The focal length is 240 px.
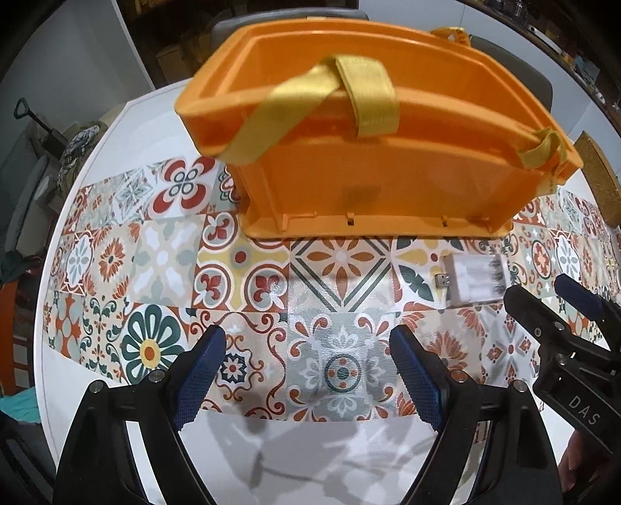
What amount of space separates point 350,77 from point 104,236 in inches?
13.34

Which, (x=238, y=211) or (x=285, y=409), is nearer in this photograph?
(x=285, y=409)

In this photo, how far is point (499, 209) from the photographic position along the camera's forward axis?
0.17 meters

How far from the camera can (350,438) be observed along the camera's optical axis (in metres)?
0.16

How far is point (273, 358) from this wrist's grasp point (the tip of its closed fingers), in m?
0.07

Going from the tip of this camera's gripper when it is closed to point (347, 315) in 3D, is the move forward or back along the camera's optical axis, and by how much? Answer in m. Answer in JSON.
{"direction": "forward", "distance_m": 0.063}

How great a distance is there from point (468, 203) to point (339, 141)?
0.14 metres

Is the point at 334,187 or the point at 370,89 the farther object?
the point at 334,187

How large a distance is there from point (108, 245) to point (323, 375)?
300 millimetres

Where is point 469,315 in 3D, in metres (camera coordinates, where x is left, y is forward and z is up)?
(-0.153, 0.185, -0.048)

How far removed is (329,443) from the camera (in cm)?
15.7

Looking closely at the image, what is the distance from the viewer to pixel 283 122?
90mm

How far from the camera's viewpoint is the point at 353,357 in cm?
18.1

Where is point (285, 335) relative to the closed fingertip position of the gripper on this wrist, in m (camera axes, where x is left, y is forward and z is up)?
(0.018, 0.060, -0.023)

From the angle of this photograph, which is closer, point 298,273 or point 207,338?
point 207,338

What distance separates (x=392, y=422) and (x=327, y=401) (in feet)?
0.20

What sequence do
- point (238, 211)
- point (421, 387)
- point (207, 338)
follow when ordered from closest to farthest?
point (421, 387) < point (207, 338) < point (238, 211)

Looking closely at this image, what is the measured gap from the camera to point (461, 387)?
0.06 metres

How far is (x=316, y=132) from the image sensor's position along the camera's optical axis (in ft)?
0.34

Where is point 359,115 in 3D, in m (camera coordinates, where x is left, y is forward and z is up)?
(-0.021, 0.083, 0.062)

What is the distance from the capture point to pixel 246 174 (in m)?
0.14

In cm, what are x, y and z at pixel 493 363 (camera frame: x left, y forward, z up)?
(-18.2, 16.7, -9.7)

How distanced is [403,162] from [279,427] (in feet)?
0.71

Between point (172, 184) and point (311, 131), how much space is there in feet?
0.76

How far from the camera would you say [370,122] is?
8.6 centimetres

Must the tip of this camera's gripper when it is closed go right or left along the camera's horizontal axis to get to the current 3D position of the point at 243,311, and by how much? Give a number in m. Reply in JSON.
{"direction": "left", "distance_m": 0.055}

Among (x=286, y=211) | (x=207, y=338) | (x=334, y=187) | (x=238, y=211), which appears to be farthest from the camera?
(x=238, y=211)
